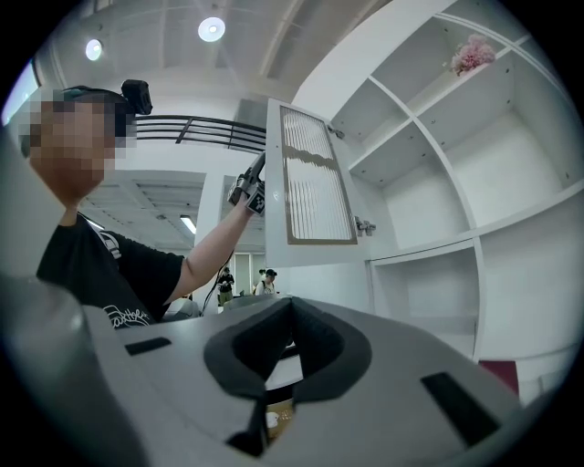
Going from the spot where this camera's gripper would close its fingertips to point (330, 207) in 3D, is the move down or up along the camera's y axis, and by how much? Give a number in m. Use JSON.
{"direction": "up", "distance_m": 0.118}

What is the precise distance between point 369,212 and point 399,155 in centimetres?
22.4

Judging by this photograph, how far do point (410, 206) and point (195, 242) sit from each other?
155.1 centimetres

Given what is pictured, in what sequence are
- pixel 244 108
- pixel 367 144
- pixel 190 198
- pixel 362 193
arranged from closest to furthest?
pixel 362 193
pixel 367 144
pixel 190 198
pixel 244 108

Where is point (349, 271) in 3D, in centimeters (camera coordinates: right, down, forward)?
(32.9, 22.3, 71.9)

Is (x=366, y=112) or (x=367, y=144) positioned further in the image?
(x=367, y=144)

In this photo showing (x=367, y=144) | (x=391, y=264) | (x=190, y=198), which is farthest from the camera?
(x=190, y=198)

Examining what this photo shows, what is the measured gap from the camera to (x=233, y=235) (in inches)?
14.29

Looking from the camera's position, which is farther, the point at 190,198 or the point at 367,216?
the point at 190,198

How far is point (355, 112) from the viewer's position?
477mm

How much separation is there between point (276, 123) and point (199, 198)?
2.486 metres

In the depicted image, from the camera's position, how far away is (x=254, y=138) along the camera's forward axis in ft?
6.872

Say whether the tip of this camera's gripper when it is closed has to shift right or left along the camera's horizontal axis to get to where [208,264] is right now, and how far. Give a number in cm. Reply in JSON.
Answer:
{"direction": "left", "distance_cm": 22.0}

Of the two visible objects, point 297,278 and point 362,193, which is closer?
point 362,193

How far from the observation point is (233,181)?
1.579m

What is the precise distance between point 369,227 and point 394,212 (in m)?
0.229

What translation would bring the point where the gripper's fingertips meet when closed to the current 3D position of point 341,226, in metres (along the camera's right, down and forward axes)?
(0.143, -0.066, 0.249)

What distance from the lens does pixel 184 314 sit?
51.6 cm

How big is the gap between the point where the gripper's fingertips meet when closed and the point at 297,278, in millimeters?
1236

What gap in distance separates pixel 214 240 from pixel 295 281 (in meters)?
1.111

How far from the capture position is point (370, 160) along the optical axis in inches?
15.40

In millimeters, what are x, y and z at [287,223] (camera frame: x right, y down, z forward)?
(-7, -16, 295)

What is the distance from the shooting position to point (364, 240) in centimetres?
37.7

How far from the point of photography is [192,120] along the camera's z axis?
1638 mm

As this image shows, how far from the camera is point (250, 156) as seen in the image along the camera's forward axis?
167.6 centimetres

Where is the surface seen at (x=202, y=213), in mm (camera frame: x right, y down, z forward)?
(-894, -177, 1242)

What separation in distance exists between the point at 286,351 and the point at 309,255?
563mm
